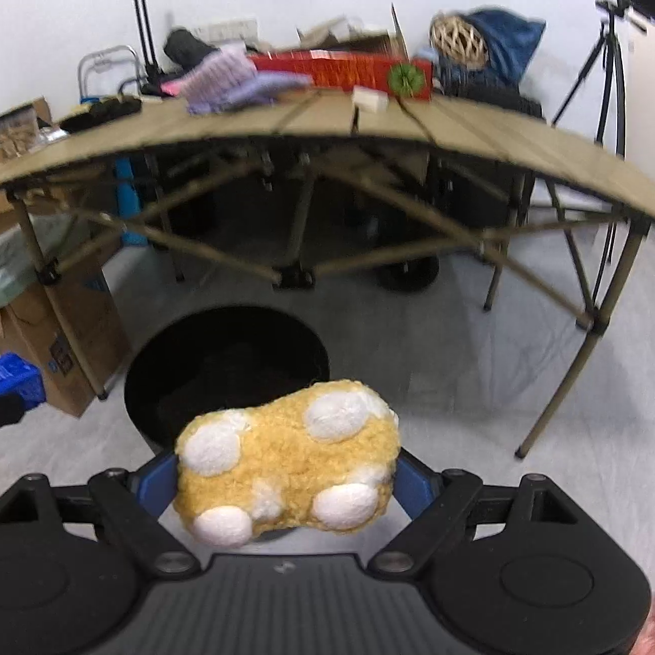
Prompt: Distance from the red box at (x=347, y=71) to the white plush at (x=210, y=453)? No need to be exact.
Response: 0.58 m

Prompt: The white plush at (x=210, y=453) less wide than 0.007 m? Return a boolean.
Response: false

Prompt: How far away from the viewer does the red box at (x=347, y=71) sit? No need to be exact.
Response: 0.44 m

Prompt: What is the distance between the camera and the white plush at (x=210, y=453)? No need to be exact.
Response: 0.12 m

